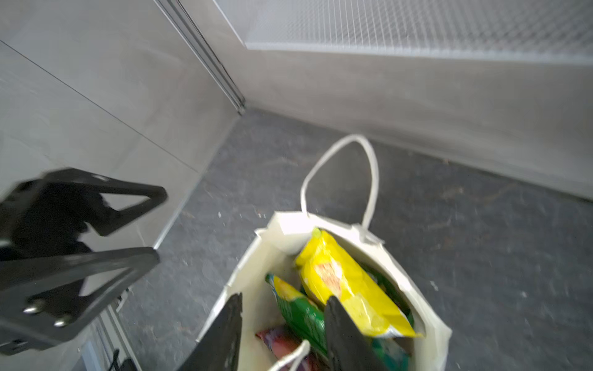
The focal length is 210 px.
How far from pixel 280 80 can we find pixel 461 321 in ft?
1.907

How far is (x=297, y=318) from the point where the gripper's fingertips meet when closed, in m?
0.230

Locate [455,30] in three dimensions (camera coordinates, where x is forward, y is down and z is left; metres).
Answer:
(0.176, -0.123, -0.146)

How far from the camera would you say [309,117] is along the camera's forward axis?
1.921 ft

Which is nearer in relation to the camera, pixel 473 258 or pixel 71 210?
pixel 71 210

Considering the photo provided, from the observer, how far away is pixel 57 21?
0.400 metres

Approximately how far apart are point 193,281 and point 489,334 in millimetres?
578

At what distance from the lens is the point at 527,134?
315 millimetres

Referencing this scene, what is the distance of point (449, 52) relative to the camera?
172 mm

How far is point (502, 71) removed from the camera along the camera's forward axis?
26.9 centimetres

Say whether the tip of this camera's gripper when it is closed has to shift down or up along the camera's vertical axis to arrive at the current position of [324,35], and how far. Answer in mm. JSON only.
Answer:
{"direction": "up", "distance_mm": 215}

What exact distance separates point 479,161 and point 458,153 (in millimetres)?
34

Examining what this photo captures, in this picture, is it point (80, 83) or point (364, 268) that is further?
point (80, 83)

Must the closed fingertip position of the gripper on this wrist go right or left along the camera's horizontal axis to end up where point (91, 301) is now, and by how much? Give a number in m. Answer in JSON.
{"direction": "left", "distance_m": 0.127}

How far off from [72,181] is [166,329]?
0.491 metres

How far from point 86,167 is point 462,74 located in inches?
30.50

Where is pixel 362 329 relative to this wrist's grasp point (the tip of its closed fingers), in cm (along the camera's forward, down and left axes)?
(-2.5, -0.6, -2.7)

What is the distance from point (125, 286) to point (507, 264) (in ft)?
1.612

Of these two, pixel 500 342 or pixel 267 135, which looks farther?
pixel 267 135

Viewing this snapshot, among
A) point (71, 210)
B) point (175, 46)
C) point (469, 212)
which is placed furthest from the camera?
point (175, 46)

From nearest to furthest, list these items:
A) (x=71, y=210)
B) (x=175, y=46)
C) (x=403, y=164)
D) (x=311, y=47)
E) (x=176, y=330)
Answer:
(x=71, y=210), (x=311, y=47), (x=403, y=164), (x=176, y=330), (x=175, y=46)

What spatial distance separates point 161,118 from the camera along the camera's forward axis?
23.49 inches

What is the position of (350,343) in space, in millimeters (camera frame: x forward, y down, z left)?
(69, 50, -22)

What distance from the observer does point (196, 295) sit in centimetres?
51.0

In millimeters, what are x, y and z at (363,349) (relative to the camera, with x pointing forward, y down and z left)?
(66, 49, -25)

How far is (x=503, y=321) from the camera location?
30.0cm

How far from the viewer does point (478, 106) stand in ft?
1.051
